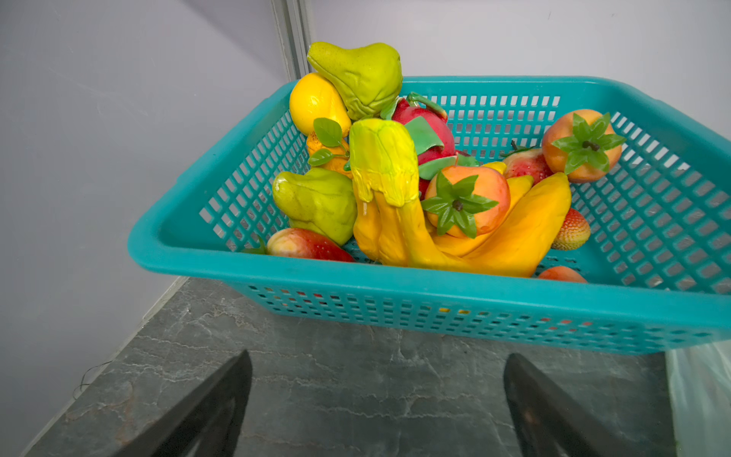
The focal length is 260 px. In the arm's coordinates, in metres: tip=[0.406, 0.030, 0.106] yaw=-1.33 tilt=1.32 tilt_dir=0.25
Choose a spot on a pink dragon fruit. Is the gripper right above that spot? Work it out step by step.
Pink dragon fruit: pixel (431, 130)
Where the gripper would land: (372, 439)
Gap right in the picture ≈ 0.051 m
Gap up in the picture ≈ 0.159 m
Picture right, in the arm's axes = (cos(yaw), sin(yaw)) = (cos(-1.33), sin(-1.33)) = (0.238, -0.971)
Picture up, in the arm's axes = (-sin(yaw), cos(yaw)) = (0.971, 0.238)
Move = gap right × picture right + gap up × picture up = 0.051 × (0.238, -0.971) + 0.159 × (0.971, 0.238) = (0.167, -0.012) m
New position = tip + move = (0.406, 0.030) + (0.167, -0.012) = (0.573, 0.018) m
Distance to move = √(0.167² + (-0.012)²) = 0.167 m
Lined up (within 0.02 m)? 0.167 ≥ 0.02, so no
